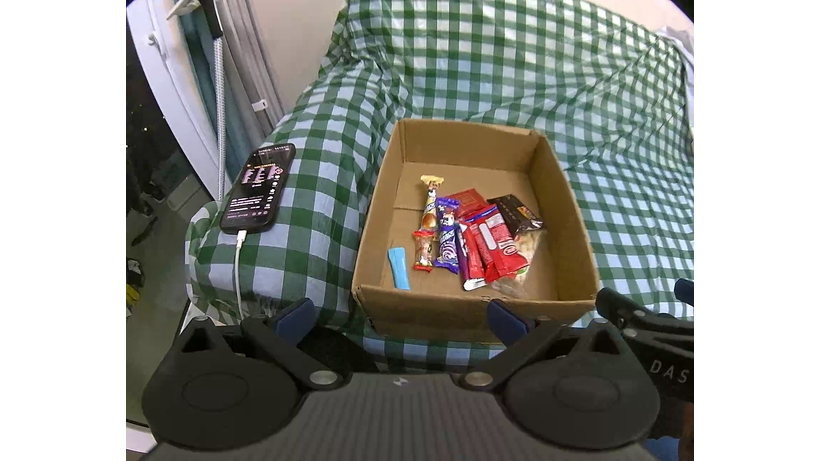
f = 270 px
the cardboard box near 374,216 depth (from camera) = 32.8 cm
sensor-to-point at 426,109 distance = 64.0 cm
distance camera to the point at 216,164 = 83.4 cm
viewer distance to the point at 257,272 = 24.3 cm
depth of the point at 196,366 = 4.9 cm
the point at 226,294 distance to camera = 23.8 cm
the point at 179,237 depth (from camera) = 84.8 cm
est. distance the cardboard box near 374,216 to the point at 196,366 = 28.7 cm
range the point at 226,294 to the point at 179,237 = 99.1 cm
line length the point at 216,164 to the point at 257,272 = 89.7 cm
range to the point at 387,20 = 50.5 cm
